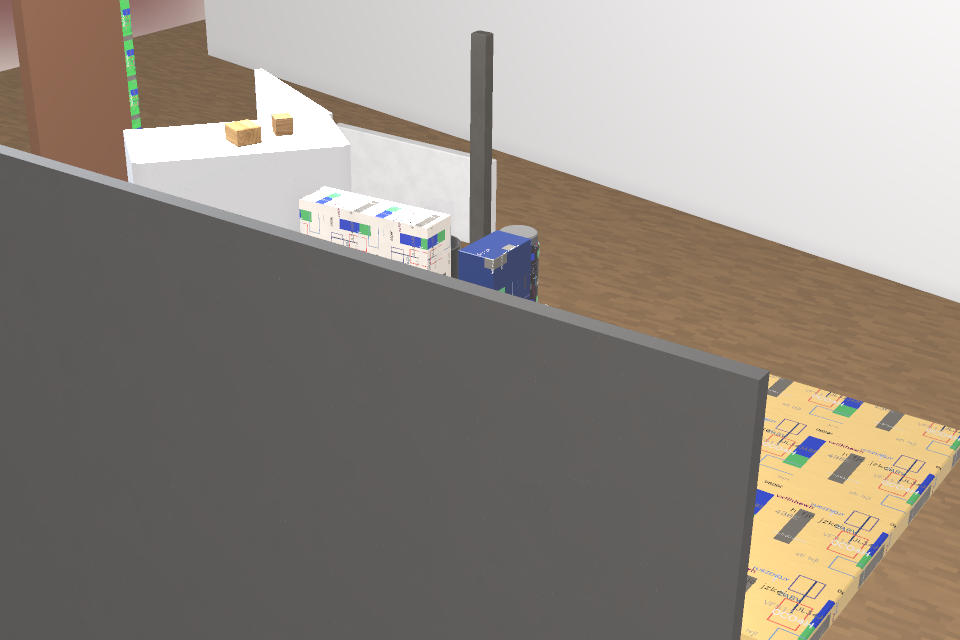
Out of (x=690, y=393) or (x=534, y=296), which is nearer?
(x=690, y=393)

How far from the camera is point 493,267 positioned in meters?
1.954

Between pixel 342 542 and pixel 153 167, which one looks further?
pixel 153 167

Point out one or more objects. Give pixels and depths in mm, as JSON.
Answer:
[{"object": "block", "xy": [243, 133], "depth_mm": 1942}]

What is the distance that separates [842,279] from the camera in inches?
182.02

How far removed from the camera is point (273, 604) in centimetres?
158.9

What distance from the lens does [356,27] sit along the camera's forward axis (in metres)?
6.234

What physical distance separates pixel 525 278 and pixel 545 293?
8.092ft

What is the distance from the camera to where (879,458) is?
1780mm

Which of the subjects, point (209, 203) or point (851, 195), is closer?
point (209, 203)

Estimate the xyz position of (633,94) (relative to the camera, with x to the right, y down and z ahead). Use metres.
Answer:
(0.569, -0.836, 5.187)

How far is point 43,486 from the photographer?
1.790m

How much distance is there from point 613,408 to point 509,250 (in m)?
0.801

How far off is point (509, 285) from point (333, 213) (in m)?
0.316

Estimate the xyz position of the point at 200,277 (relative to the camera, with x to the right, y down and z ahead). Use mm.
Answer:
(-292, -44, 1464)

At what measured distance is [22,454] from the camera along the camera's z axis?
1.792 meters

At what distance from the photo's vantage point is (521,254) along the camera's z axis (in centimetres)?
200.9

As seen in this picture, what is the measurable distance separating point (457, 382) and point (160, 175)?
767 millimetres
